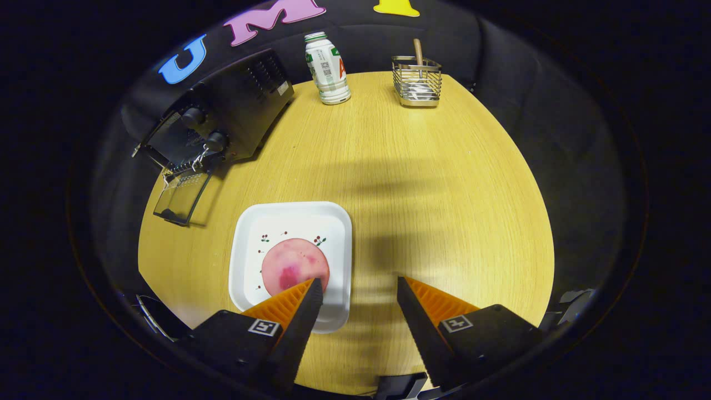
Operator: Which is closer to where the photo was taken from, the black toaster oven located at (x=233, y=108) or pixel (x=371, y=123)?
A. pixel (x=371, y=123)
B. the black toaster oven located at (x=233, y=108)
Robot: B.
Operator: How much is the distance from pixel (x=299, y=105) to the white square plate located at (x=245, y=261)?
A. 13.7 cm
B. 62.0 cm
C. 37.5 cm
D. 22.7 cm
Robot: C.
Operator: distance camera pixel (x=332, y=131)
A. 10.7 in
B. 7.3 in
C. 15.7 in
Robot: A.
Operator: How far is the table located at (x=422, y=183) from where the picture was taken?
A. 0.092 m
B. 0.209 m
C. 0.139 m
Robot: B.
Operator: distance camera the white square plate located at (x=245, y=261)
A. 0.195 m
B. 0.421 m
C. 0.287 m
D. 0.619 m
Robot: A.
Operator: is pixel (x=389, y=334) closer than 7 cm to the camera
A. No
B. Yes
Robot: A.
